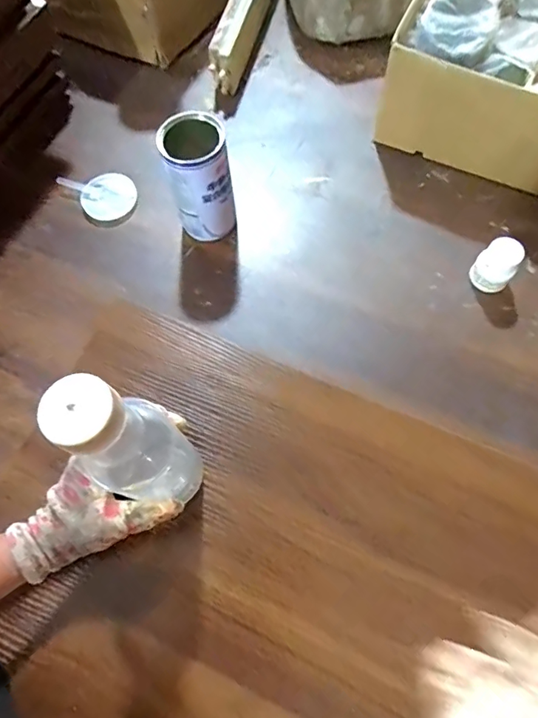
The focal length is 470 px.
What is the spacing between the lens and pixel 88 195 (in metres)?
0.568

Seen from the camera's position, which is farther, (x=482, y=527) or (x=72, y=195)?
(x=72, y=195)

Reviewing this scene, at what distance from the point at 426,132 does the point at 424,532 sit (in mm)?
442

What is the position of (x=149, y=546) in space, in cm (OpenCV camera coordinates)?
(-10.4, 16.3, 41.0)

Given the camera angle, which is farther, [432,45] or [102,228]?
[102,228]

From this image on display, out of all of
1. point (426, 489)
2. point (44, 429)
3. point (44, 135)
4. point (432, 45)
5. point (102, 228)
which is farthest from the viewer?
point (44, 135)

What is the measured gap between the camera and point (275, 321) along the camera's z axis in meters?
0.502

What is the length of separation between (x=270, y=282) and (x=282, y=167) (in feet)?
0.506

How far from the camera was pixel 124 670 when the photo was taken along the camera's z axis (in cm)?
38.0

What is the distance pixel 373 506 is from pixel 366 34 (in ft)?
1.978

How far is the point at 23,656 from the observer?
0.382 meters

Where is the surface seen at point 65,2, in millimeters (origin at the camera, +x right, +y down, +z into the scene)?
(-242, -426, 563)

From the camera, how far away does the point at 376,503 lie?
1.395 feet

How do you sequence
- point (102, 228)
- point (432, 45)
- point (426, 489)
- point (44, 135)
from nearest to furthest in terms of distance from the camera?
point (426, 489), point (432, 45), point (102, 228), point (44, 135)

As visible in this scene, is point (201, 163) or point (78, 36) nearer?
point (201, 163)

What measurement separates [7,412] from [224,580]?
0.276 m

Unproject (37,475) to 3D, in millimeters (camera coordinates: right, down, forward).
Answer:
(-221, 111, 452)

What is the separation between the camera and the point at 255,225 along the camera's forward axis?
0.545 meters

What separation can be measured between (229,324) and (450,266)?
0.252 m

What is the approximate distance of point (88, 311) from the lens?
50.5 cm

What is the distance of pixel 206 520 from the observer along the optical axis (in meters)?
0.419

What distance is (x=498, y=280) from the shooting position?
1.584ft

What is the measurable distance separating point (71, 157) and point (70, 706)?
1.968 feet
